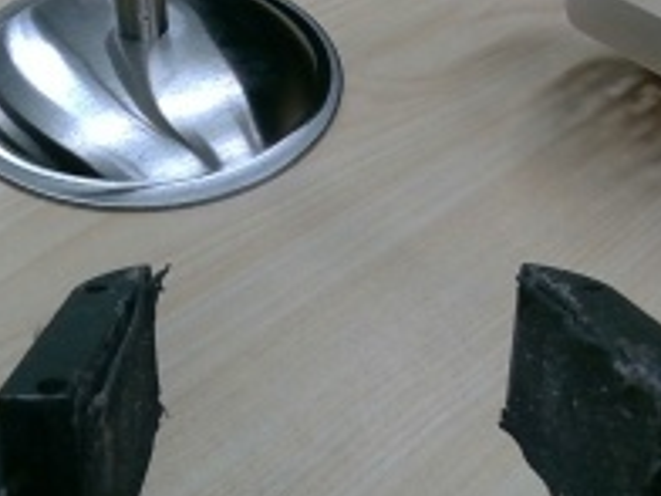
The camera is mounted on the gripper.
In terms of distance to the camera, which is greater: the surface at <446, 339> or the surface at <622, 494>?
surface at <446, 339>
In terms of distance to the camera, which is greater: the surface at <123, 150> or the surface at <345, 453>?
surface at <123, 150>
The surface at <453, 133> closer than 19 inches to the lens?
yes
Estimate the camera's range to the surface at <150, 99>. Use inches. No need to be exact. Number only.
10
What is the direct line distance between the surface at <446, 339> and the surface at <345, 453> in inches? No need to be exact. Number only.
2
For this image, determine the depth of the surface at <389, 136>. Use inches. No need to be exact. Number only.
10
